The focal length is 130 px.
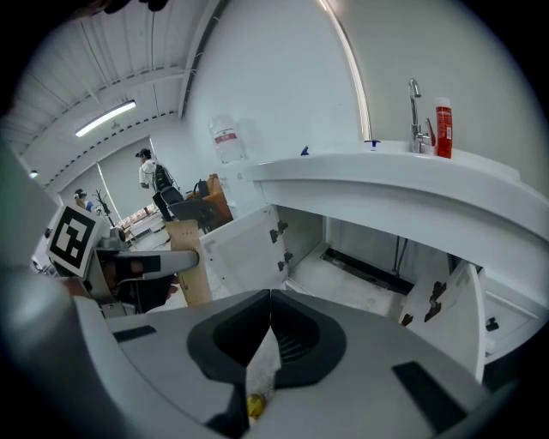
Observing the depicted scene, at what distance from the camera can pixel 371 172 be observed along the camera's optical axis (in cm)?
16.3

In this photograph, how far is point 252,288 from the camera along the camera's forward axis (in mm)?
536

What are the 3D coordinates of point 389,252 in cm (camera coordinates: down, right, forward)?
(16.6, 67.0, 59.6)

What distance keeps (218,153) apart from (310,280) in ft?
4.405

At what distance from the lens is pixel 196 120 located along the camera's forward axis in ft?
6.503

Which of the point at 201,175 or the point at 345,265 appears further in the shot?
the point at 201,175

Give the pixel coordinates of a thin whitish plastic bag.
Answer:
[262, 369]

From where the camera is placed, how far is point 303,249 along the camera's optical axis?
0.738 meters

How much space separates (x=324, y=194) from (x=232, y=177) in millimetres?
1088

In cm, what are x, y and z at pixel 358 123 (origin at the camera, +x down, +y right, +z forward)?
(-48.5, 41.2, 46.4)

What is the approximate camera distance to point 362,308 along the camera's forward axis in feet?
1.424

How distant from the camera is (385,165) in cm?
14.3

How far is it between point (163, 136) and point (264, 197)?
418.8cm

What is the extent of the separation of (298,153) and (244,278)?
2.649ft

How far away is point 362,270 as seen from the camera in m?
0.792

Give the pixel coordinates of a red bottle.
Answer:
(443,129)

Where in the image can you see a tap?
(415, 111)

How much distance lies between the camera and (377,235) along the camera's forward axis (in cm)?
62.5

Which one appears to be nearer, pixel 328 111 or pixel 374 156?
pixel 374 156

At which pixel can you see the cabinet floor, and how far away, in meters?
(340, 282), 0.573 meters

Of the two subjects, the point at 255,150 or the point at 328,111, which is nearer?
the point at 328,111
